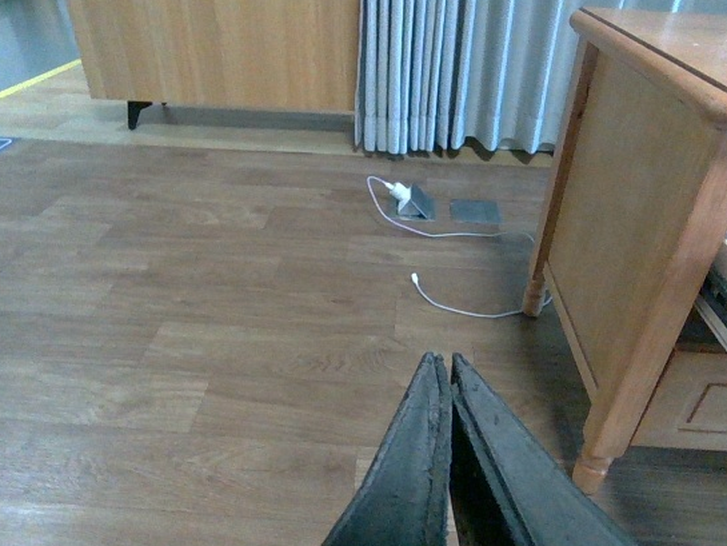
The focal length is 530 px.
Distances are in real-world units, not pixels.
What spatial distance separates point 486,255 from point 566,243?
1.257 ft

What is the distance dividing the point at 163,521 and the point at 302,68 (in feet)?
4.341

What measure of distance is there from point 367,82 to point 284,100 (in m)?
0.315

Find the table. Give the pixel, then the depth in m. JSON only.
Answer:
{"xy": [624, 210], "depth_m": 0.561}

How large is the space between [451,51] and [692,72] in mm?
1131

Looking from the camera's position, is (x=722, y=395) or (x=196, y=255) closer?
(x=722, y=395)

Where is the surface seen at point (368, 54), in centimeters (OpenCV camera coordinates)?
(1.5, -59.6, 144.3)

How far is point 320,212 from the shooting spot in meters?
1.330

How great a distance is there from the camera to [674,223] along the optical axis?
1.462 ft

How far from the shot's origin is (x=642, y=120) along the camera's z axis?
0.520 metres

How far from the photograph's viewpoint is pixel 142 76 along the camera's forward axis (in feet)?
5.464

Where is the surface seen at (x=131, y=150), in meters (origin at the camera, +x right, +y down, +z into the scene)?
(-0.705, -0.373, 1.635)

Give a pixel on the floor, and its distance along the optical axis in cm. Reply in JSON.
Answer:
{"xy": [159, 342], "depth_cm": 93.2}

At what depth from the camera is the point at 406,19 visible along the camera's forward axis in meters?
1.384

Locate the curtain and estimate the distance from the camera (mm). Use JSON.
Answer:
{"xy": [451, 50], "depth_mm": 1449}

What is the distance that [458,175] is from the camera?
153.8cm

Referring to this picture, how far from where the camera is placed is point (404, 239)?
1227 millimetres

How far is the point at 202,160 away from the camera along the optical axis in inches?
62.25

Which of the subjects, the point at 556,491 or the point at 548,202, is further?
the point at 548,202

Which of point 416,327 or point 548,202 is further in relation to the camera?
point 416,327
